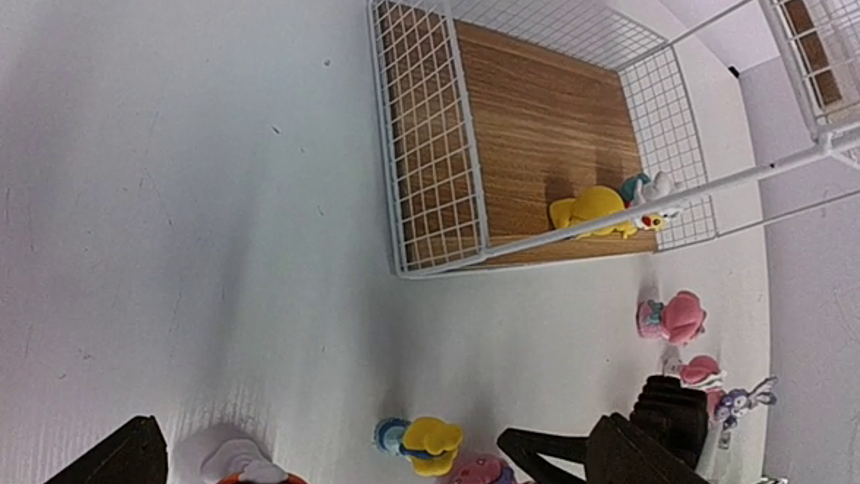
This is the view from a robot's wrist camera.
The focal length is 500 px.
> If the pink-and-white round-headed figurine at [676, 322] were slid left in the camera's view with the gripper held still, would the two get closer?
yes
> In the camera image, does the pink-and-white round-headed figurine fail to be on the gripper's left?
yes
